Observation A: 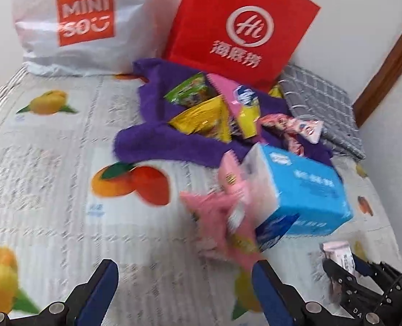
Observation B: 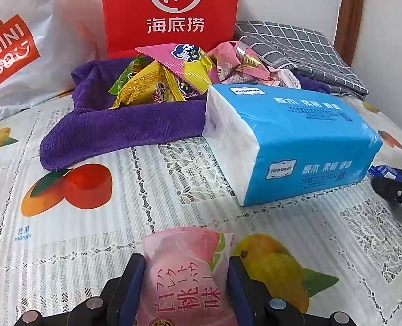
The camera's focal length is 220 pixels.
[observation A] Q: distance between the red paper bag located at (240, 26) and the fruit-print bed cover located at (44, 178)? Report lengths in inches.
~14.8 in.
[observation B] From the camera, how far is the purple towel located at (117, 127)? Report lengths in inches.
~7.1 in.
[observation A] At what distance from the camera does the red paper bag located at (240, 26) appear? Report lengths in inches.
~13.4 in.
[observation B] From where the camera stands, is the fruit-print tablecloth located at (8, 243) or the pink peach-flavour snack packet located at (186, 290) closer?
The pink peach-flavour snack packet.
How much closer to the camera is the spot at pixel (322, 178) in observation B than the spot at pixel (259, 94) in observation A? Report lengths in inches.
10.9 in.
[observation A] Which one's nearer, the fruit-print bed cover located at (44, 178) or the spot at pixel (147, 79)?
The fruit-print bed cover located at (44, 178).
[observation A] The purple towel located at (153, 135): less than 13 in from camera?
Yes.
